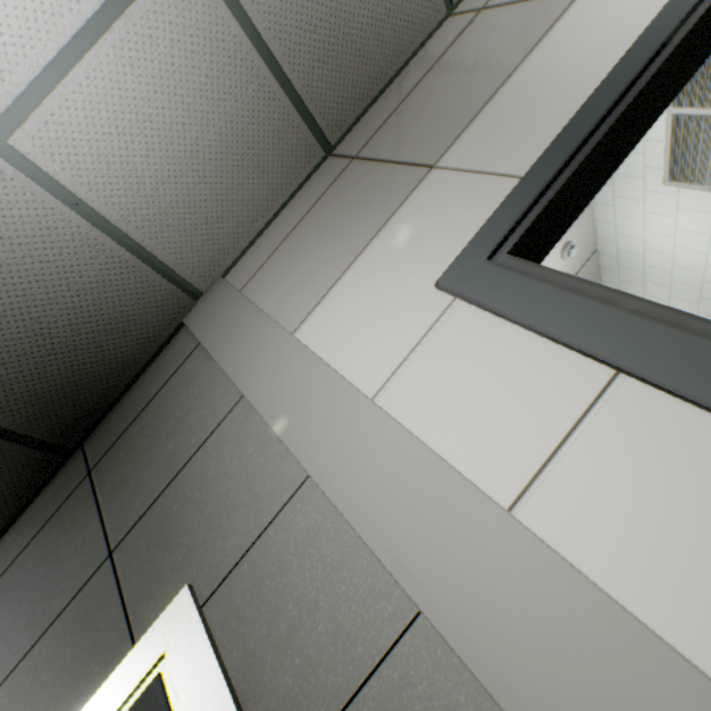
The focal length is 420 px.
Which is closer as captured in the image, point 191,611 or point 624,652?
point 624,652

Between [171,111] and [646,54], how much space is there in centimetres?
172

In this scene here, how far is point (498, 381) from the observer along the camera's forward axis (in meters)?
1.17

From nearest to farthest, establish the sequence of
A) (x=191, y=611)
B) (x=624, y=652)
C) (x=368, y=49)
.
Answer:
(x=624, y=652), (x=191, y=611), (x=368, y=49)

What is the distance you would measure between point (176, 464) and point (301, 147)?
157 cm

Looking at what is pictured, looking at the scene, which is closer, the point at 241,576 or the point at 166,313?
the point at 241,576

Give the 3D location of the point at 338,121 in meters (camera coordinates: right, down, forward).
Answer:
(-0.09, -1.19, 2.11)

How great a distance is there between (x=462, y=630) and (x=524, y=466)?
38cm

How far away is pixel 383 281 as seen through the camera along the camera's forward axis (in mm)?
1564

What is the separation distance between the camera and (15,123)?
4.55 feet

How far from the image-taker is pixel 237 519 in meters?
1.38

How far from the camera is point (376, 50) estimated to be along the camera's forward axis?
2070 millimetres

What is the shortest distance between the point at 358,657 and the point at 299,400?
0.73 meters

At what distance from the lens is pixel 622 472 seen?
948 millimetres

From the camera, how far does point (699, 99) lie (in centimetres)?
271

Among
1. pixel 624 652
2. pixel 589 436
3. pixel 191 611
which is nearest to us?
pixel 624 652

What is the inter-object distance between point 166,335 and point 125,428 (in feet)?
1.57

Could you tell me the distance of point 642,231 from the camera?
12.9 ft

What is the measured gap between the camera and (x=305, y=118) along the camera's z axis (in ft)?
6.60

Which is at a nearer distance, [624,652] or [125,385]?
[624,652]

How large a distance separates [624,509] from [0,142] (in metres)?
2.13

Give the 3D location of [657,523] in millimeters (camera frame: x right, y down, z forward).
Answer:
(593, 331, 882)

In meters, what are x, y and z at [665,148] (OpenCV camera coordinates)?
(2.21, -1.48, 3.13)
